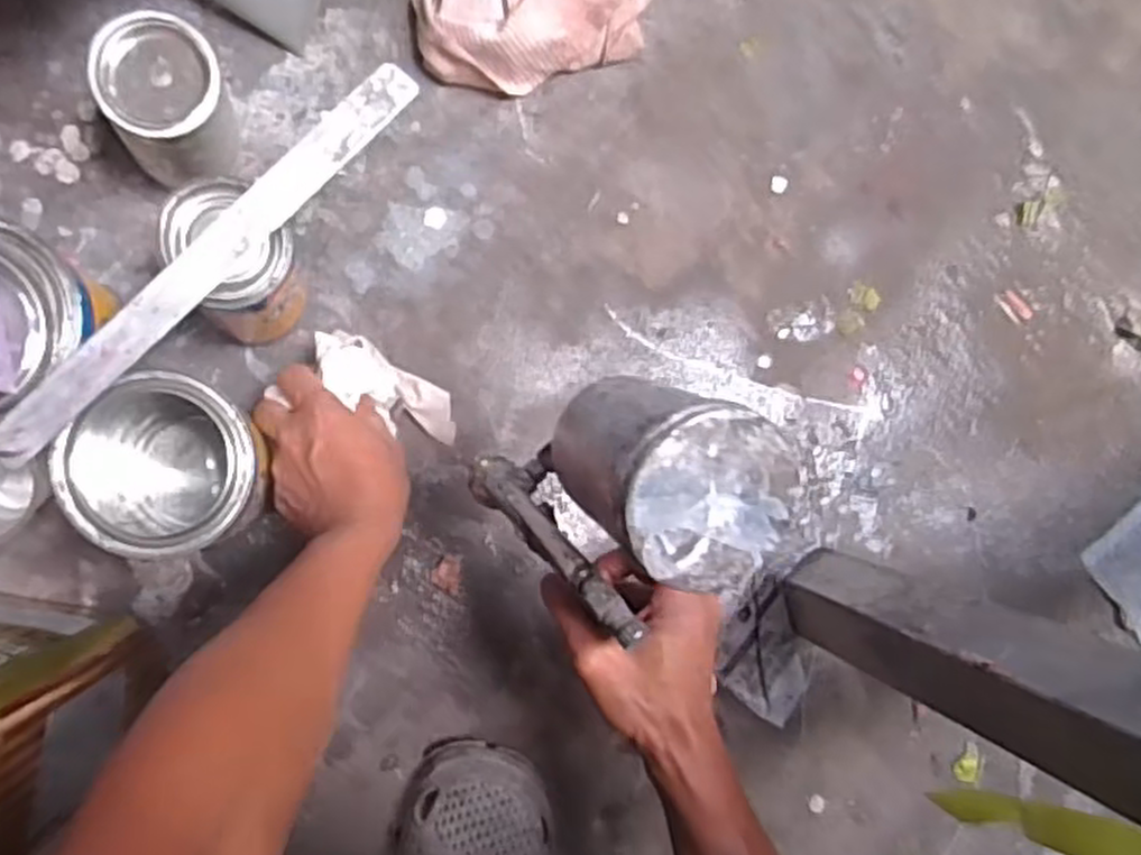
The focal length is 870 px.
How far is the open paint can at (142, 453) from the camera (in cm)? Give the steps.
Endpoints: (46, 465), (267, 465)
Actual size ~ 14.0 cm
Apparent size = 267 - 46 = 221 px
Distance from the camera = focal length * actual size / apparent size = 870 * 14.0 / 221 = 55.1 cm
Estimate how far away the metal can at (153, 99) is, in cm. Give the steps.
Endpoints: (134, 11), (189, 183)
Actual size ~ 11.6 cm
Apparent size = sqrt((189 - 134)**2 + (183 - 11)**2) = 181 px
Distance from the camera = focal length * actual size / apparent size = 870 * 11.6 / 181 = 55.8 cm
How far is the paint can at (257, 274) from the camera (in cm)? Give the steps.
Endpoints: (235, 179), (235, 341)
Actual size ~ 10.3 cm
Apparent size = 341 - 179 = 162 px
Distance from the camera = focal length * actual size / apparent size = 870 * 10.3 / 162 = 55.3 cm
